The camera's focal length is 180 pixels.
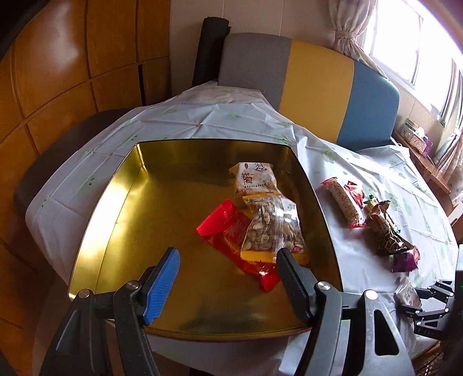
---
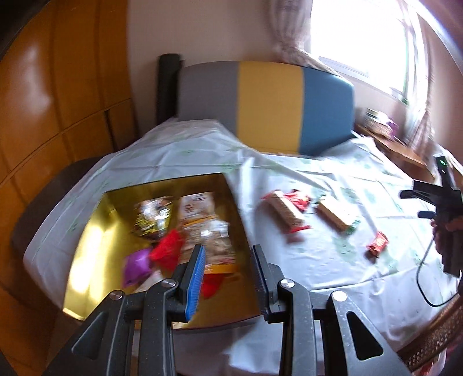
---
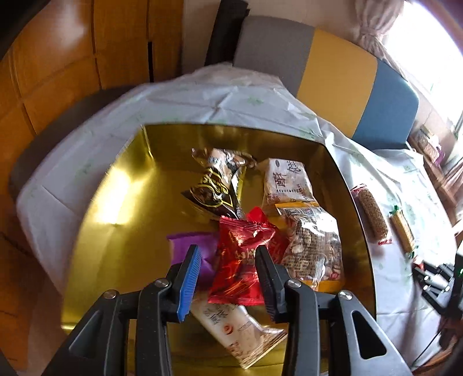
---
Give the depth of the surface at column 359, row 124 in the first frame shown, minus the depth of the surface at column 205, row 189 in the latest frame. 22.1 inches
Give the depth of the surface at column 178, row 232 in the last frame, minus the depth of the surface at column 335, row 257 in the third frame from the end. 1.4 inches
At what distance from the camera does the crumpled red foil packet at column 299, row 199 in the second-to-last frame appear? about 13.0 inches
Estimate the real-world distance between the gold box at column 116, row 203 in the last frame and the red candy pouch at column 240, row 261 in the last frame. about 6.2 inches
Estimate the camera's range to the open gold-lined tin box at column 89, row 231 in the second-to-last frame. about 9.9 inches
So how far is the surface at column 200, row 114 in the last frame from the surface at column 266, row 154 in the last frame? about 6.9 inches
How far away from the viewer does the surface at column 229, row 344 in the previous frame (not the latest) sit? about 6.5 inches
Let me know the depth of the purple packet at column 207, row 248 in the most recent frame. about 5.9 inches
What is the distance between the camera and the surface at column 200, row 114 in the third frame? about 13.1 inches
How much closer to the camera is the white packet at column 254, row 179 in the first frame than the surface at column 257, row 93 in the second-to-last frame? 24.0 inches
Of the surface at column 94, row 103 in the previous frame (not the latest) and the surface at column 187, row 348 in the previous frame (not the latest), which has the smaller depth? the surface at column 187, row 348 in the previous frame (not the latest)
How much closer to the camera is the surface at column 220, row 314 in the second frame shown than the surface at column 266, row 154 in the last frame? 2.3 inches
